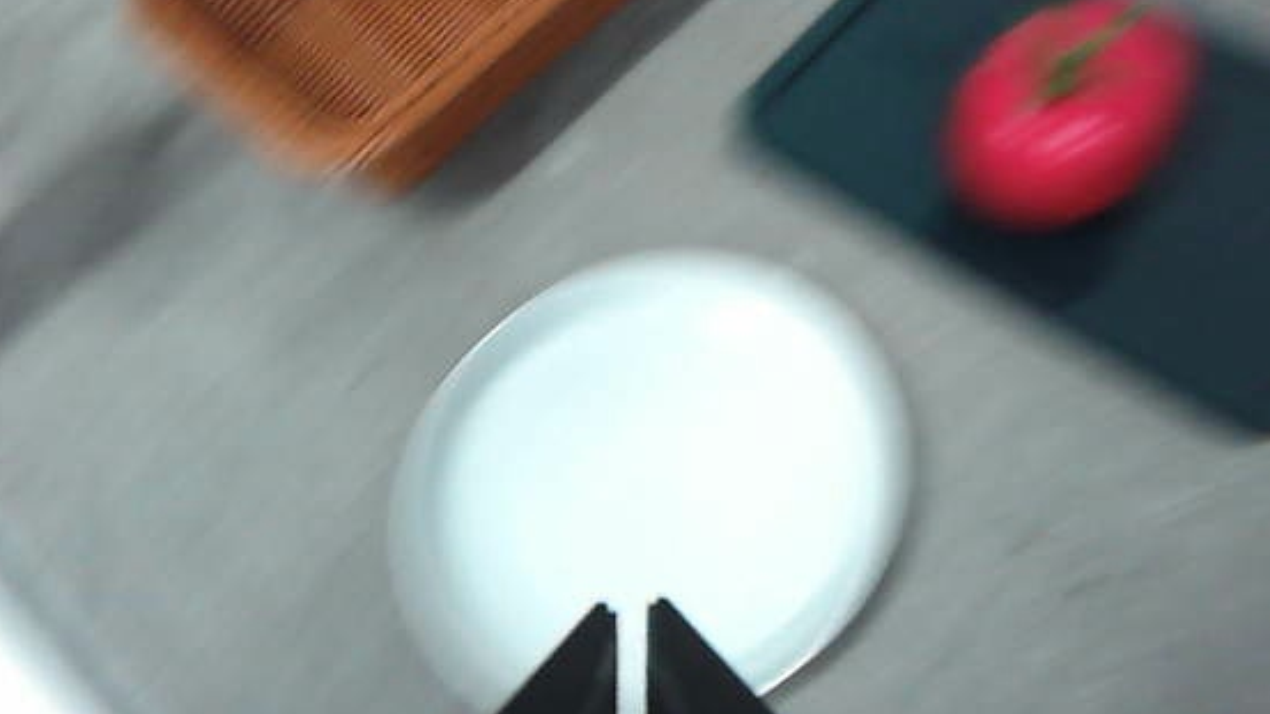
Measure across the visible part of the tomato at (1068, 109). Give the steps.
Actual span ≈ 7.6 cm
Endpoints: (992, 42), (1144, 175)
Apparent span = √((1144 − 992)² + (175 − 42)²) = 202 px
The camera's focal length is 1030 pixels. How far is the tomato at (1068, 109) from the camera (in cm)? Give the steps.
Depth = focal length × actual span ÷ apparent span = 1030 × 7.6 ÷ 202 = 38.8 cm
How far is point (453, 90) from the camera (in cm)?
45.0
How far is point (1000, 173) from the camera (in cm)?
39.2
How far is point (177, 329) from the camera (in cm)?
48.4
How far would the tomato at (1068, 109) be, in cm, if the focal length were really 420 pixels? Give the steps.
Depth = focal length × actual span ÷ apparent span = 420 × 7.6 ÷ 202 = 15.8 cm
